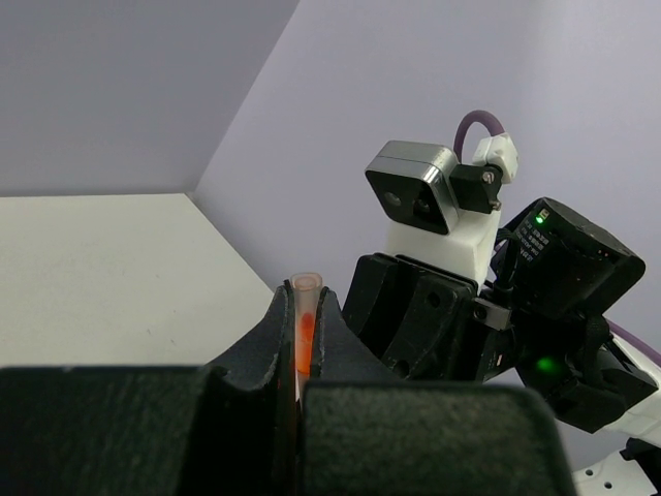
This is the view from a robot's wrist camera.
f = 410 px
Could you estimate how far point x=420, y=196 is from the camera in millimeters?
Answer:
189 millimeters.
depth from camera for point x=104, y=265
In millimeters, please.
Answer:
612 millimeters.
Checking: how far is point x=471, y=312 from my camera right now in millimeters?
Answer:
180 millimeters.
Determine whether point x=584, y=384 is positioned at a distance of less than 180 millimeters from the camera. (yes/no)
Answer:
No.
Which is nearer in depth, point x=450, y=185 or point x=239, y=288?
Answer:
Point x=450, y=185.
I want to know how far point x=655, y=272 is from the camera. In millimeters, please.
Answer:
566 millimeters.
